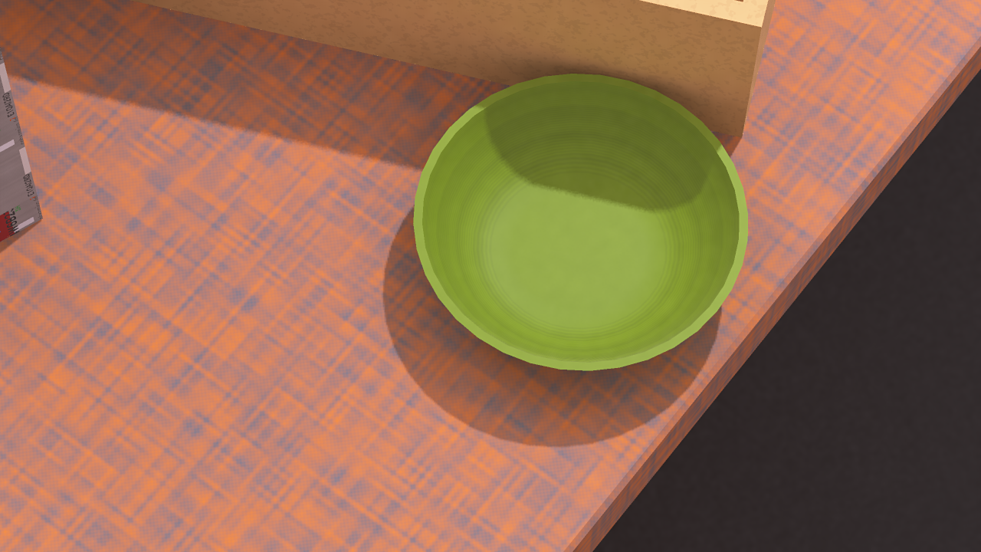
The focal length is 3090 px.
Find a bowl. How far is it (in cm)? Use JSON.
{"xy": [580, 221], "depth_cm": 107.0}
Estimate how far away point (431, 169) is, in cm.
105.3
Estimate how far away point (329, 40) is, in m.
1.102
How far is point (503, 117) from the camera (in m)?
1.070
